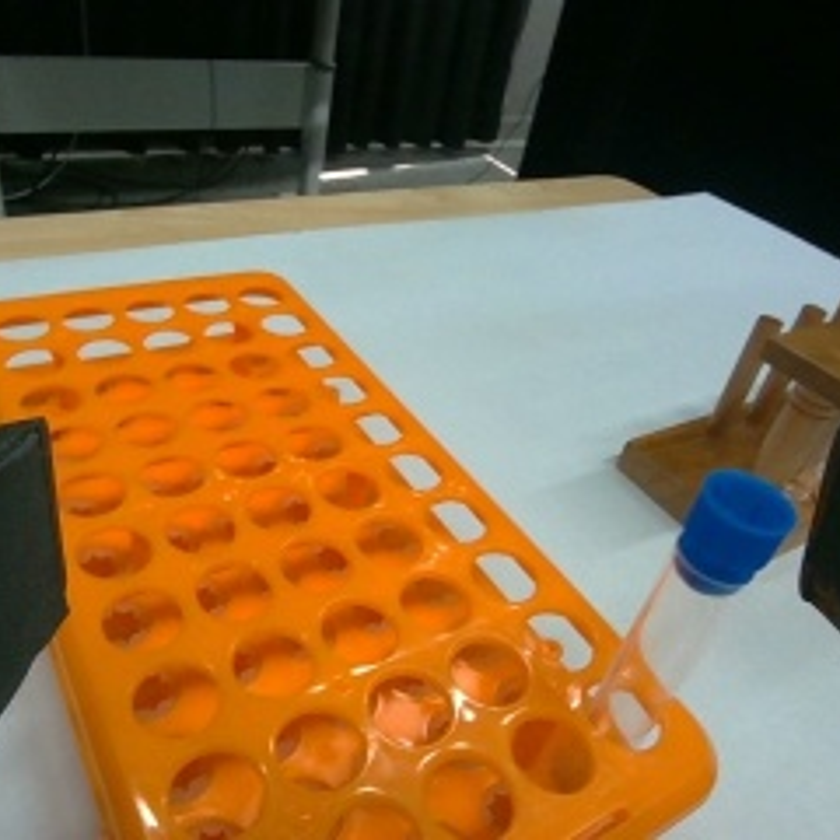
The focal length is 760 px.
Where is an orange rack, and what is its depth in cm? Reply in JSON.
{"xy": [337, 652], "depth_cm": 18.1}
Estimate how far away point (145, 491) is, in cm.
20.7
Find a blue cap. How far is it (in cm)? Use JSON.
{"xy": [740, 523], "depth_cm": 12.9}
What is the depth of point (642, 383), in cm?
39.0
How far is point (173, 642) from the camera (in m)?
0.171
